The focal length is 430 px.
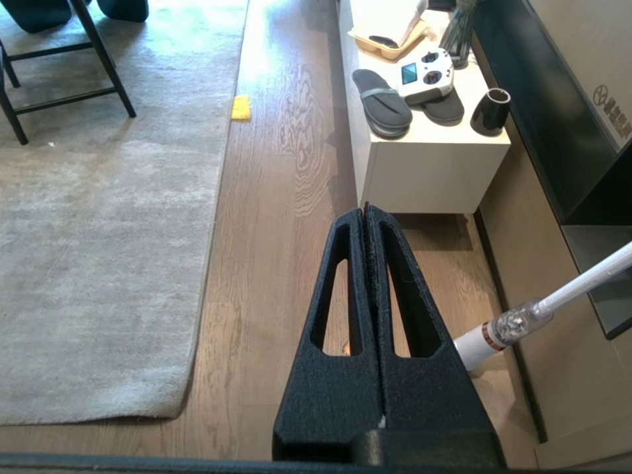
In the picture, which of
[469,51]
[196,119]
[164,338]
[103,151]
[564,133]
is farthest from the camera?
[196,119]

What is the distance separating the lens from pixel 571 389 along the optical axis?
974mm

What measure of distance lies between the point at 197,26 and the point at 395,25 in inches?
48.82

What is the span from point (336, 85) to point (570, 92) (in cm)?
111.9

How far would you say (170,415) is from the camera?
41.23 inches

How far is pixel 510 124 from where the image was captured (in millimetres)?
1226

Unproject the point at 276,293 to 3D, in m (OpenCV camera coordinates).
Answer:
(-0.122, 0.172, 1.276)

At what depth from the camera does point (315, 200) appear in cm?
149.9

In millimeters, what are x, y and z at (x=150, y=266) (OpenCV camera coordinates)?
(-512, 93, 1303)

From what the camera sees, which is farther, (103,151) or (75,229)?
(103,151)

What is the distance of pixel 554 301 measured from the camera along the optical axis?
2.923 ft

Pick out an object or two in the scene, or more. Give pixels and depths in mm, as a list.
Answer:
- wood-grain floor (276, 216): 1446 mm
- white vacuum wand (604, 270): 806 mm

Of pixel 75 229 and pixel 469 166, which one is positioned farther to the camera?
pixel 75 229

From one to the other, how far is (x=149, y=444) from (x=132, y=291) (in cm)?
43.5

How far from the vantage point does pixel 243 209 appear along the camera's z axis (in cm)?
145.9

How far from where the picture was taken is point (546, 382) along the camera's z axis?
3.486 feet

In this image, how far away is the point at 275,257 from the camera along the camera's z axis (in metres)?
1.349

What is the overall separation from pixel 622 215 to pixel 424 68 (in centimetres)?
63.4
